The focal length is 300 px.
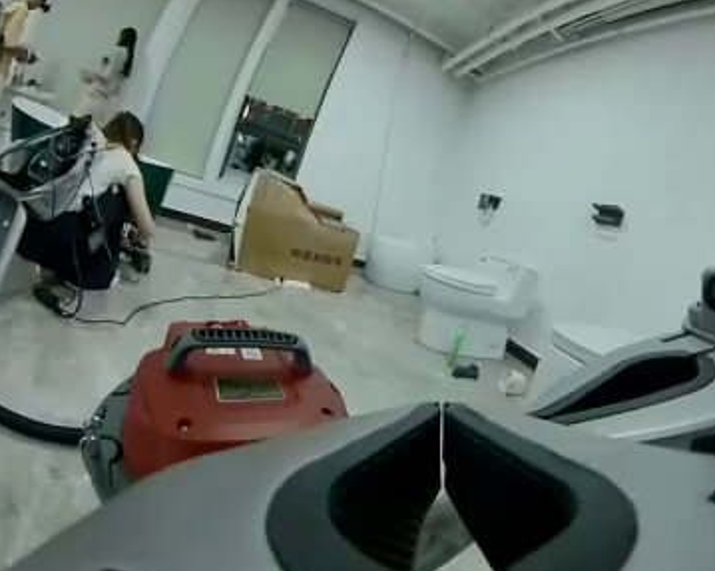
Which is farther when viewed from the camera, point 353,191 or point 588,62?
point 353,191

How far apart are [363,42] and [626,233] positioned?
3.12m

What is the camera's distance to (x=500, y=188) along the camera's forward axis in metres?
2.27

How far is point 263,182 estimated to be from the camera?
1.91 meters

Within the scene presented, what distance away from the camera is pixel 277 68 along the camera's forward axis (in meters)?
2.71

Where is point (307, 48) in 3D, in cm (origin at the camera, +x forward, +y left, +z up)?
(267.9, 64.7, 243.3)

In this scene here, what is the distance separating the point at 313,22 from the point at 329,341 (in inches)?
127.57

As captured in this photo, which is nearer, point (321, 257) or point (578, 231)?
point (578, 231)

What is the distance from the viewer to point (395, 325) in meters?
1.92

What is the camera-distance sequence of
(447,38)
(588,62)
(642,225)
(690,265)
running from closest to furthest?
1. (690,265)
2. (642,225)
3. (588,62)
4. (447,38)

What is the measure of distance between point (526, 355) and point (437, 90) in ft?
9.80

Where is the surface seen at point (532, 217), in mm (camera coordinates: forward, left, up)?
(1886, -1253, 490)

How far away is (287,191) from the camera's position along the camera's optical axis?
196.0cm

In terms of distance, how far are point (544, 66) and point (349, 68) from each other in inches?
77.05

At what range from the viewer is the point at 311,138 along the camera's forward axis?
2904mm

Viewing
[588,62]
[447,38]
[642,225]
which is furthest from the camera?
[447,38]

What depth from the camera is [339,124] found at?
290.5 cm

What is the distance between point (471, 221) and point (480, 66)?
1.99 meters

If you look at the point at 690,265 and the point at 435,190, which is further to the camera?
the point at 435,190

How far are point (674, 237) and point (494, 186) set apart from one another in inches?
62.91

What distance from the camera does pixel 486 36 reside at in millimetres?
2036

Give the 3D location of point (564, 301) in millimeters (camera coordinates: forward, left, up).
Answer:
(1539, -1239, -119)

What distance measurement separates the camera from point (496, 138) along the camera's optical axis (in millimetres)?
2412
